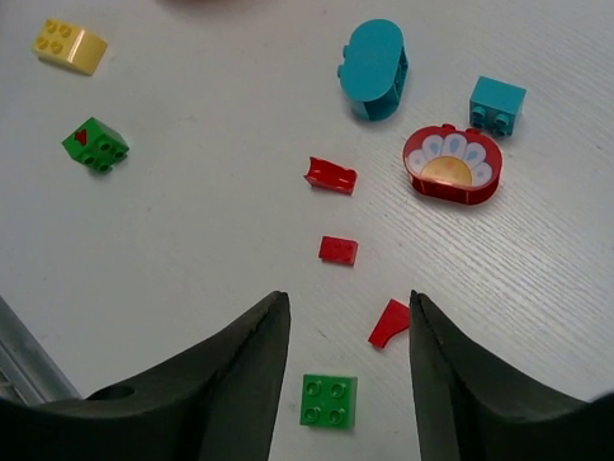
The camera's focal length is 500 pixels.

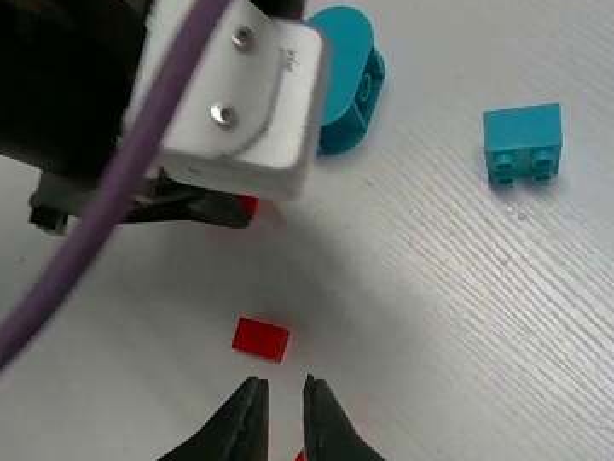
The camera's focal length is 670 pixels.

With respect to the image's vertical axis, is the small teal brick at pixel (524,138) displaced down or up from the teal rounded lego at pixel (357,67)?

down

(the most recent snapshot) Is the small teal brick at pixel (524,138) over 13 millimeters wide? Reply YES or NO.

YES

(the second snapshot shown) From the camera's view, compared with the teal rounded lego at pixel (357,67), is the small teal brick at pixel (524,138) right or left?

right

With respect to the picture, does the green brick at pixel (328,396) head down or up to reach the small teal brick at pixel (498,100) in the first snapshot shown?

up

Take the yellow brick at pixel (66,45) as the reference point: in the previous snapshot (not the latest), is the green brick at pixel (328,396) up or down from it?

down

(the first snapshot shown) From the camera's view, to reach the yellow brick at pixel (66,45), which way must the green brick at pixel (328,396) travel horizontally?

left

